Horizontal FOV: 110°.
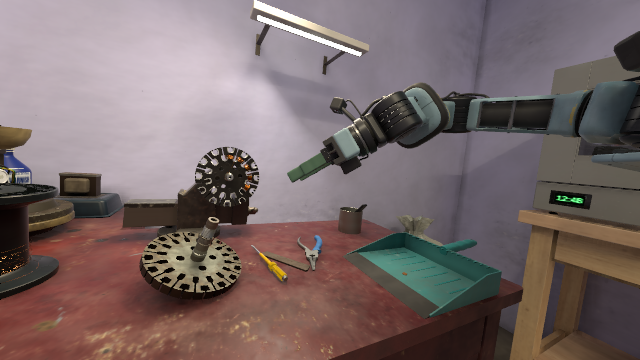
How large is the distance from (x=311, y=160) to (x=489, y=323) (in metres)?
0.517

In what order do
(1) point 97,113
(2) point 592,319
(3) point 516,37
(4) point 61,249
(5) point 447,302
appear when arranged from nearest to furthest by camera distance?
(5) point 447,302, (4) point 61,249, (1) point 97,113, (2) point 592,319, (3) point 516,37

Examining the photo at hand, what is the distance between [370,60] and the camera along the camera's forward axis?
4.263ft

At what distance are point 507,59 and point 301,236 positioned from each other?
6.156ft

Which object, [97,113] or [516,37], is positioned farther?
[516,37]

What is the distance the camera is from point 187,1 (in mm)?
891

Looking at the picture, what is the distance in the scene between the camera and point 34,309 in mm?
307

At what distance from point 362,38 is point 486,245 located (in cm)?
161.1

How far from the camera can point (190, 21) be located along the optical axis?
90.3 centimetres

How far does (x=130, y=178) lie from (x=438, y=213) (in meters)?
1.851

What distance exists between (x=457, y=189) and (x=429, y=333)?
5.628 ft

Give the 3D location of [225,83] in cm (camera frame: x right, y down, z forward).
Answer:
(-40.7, -41.6, 98.3)

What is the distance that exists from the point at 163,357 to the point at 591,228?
124.1 centimetres

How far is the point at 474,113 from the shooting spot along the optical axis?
0.552m

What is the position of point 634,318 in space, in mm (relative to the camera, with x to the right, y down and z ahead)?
(1464, 645, 1062)

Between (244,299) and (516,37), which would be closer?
(244,299)

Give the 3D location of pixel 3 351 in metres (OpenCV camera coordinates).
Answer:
(-0.339, 0.184, 0.244)

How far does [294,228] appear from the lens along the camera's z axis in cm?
76.7

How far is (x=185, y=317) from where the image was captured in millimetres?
317

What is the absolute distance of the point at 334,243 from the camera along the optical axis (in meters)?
0.659

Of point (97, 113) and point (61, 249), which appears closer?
point (61, 249)

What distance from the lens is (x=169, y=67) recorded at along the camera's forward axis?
0.889m

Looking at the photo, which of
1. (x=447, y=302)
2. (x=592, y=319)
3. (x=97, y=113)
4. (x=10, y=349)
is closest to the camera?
(x=10, y=349)
